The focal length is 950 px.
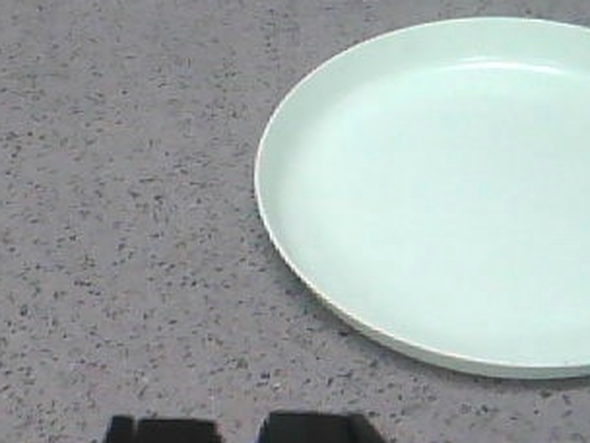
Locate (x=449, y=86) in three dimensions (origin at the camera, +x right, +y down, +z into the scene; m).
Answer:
(0.065, -0.057, 0.413)

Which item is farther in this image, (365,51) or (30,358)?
(365,51)

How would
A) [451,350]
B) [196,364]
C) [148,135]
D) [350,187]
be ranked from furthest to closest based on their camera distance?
[148,135], [350,187], [196,364], [451,350]

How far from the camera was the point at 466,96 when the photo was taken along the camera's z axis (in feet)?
1.34

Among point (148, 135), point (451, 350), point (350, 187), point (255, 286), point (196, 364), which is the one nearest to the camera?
point (451, 350)

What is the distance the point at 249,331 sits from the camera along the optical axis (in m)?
0.33

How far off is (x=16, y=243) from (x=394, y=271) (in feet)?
0.48

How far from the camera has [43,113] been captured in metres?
0.42

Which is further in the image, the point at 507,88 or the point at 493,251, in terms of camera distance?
the point at 507,88

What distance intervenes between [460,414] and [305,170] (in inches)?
4.73

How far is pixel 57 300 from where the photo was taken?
13.52 inches

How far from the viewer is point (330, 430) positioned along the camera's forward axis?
11.3 centimetres

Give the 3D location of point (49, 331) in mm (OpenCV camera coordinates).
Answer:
(-87, 39, 333)

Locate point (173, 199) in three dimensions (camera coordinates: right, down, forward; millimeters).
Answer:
(-48, -9, 378)

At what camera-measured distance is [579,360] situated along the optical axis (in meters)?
0.29

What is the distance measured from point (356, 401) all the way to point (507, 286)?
0.232ft

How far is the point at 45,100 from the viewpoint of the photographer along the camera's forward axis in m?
0.43

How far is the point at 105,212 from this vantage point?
0.38m

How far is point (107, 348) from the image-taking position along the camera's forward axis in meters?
0.33

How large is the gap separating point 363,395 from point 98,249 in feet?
0.39

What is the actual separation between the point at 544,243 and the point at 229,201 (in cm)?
11.9

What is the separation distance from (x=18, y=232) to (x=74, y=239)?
0.02 meters

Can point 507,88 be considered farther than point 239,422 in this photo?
Yes
